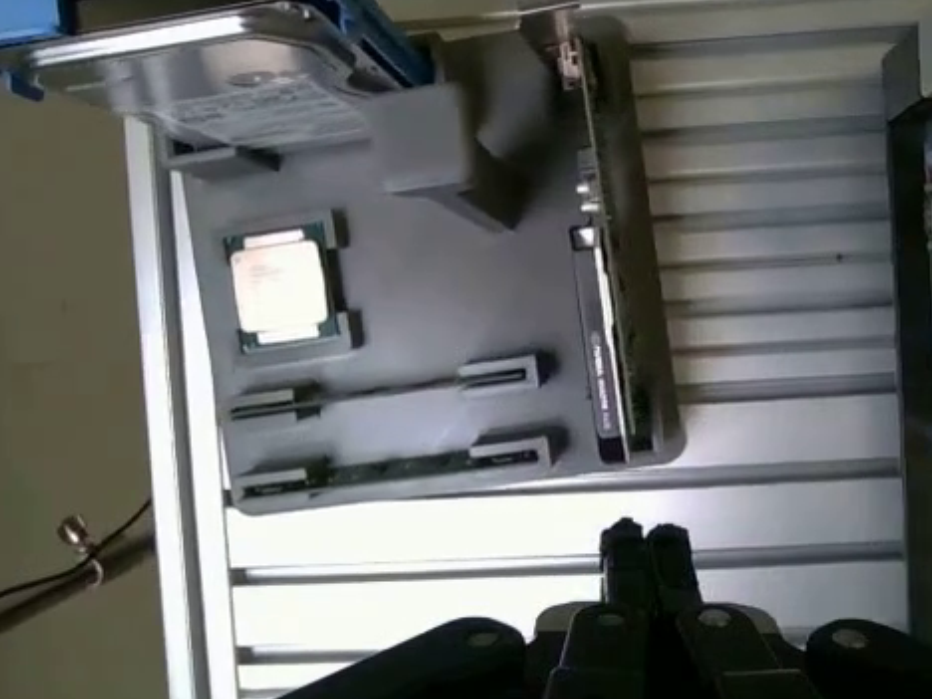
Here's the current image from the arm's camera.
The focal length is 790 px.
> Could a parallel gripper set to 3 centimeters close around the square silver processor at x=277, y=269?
No
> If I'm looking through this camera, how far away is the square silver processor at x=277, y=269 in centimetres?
It's 35.0 centimeters away.
